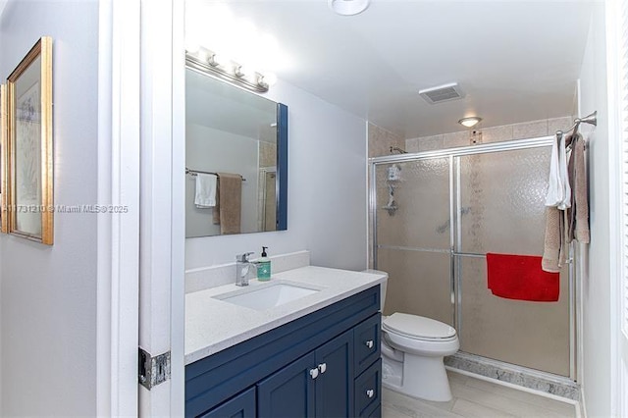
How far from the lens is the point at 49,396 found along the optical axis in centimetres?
88

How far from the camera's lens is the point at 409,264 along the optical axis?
9.47 feet

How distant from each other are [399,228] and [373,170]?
573mm

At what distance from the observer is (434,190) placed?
2771 millimetres

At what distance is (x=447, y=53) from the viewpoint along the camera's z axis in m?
1.72

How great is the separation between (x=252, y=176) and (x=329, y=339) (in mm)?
969

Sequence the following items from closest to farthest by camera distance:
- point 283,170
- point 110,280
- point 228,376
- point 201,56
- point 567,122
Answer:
1. point 110,280
2. point 228,376
3. point 201,56
4. point 283,170
5. point 567,122

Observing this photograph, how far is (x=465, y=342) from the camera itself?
2641 mm

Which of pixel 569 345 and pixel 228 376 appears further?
pixel 569 345

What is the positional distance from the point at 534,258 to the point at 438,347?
3.03 ft

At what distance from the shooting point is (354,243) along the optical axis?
9.04 feet

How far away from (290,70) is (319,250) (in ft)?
3.92

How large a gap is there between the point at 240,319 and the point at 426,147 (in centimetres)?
313

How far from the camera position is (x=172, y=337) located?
0.68 meters

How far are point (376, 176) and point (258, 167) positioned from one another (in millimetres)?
1408

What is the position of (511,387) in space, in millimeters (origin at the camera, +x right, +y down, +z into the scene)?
(1428, 1286, 2373)

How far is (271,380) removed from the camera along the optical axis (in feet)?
3.66

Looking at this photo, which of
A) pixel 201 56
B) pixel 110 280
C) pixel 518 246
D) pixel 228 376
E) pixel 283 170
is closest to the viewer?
pixel 110 280

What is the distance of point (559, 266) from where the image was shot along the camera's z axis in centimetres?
149

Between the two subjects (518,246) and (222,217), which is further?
(518,246)

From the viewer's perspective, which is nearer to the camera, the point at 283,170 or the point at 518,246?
the point at 283,170

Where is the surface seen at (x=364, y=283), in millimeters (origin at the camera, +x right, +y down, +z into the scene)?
(249, 365, 1618)

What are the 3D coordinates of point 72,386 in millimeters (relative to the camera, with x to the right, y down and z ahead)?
(-564, 413, 766)
